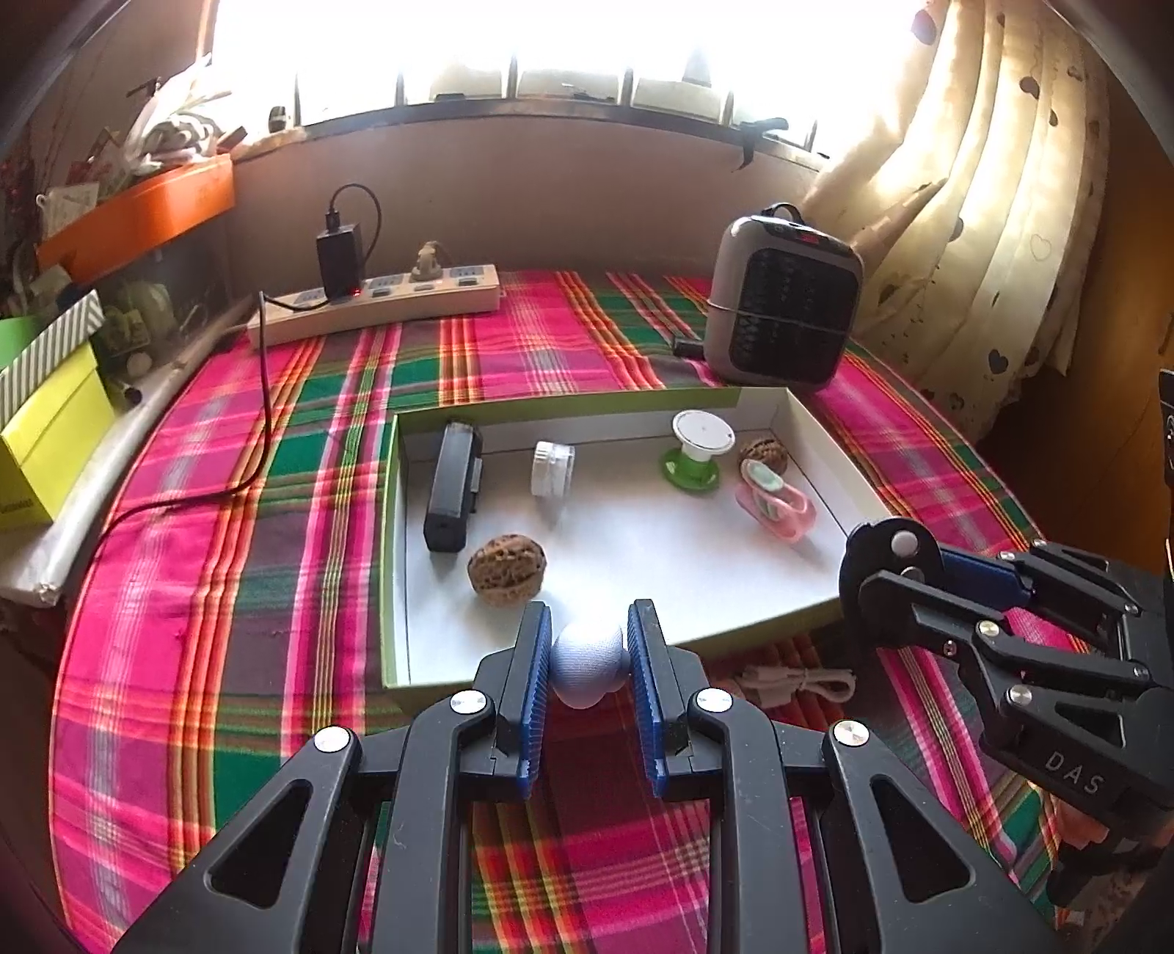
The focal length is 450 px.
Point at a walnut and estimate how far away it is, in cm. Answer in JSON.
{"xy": [507, 568], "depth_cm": 17.1}
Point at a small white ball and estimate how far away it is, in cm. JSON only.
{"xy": [588, 654], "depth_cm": 10.7}
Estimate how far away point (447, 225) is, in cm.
46.9
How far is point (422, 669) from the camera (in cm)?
16.1
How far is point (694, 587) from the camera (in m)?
0.202
